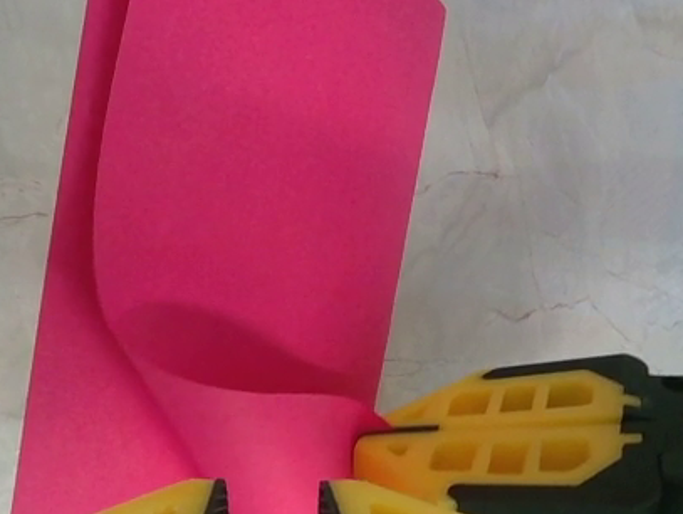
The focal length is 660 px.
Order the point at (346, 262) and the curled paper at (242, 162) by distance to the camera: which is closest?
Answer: The curled paper at (242, 162).
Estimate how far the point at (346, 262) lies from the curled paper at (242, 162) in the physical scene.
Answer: Approximately 0.042 meters.
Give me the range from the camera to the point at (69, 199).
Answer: Approximately 0.123 meters.
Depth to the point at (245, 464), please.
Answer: Approximately 0.149 meters.
